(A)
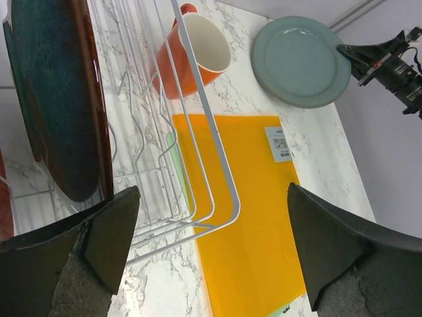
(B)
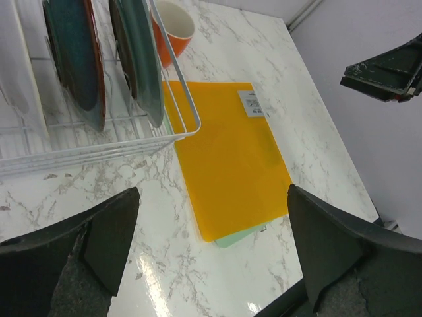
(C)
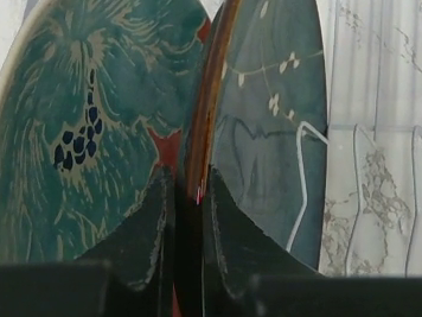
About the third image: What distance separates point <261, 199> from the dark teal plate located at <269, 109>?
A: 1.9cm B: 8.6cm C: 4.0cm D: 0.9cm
C
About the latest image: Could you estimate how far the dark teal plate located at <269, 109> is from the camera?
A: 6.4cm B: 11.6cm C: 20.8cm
C
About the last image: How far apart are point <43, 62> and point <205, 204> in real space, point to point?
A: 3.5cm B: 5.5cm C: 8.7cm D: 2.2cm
C
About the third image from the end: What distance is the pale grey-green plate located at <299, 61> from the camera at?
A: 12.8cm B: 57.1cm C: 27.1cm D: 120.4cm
B
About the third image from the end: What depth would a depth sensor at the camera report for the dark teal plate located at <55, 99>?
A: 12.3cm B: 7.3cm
A
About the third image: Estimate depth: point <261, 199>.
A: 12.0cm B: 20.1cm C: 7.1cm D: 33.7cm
B
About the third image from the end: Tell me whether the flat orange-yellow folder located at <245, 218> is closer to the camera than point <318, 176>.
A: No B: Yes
B
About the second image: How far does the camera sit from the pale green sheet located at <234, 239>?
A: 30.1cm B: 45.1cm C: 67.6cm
B
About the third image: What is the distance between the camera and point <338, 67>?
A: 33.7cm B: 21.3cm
A
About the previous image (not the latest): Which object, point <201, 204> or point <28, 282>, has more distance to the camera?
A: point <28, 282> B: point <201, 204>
B
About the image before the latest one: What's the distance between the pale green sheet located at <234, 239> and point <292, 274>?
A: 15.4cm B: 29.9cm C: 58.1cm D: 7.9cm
A
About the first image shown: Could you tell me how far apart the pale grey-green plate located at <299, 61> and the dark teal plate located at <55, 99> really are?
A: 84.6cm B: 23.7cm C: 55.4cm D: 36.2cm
C
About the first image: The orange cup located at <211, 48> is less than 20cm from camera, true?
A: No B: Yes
A
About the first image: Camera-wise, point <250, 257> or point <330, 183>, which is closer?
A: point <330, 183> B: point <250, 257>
B
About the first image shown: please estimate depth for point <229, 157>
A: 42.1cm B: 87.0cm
A
